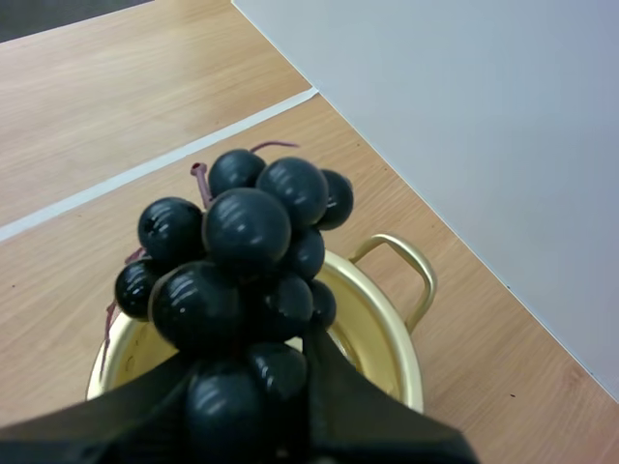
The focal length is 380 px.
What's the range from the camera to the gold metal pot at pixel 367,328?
approximately 21.5 centimeters
